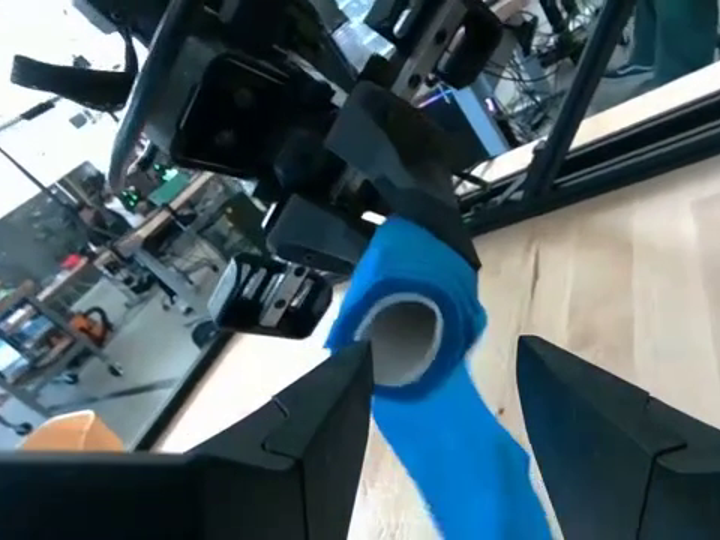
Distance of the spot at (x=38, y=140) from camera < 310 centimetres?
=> No.
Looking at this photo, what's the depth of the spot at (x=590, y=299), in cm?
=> I'd say 34.6 centimetres.
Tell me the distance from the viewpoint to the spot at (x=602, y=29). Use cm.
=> Depth: 34.8 centimetres.
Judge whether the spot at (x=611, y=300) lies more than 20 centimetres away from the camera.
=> Yes.
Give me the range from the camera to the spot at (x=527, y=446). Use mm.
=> 286 millimetres or so.
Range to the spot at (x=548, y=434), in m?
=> Maybe 0.086 metres.
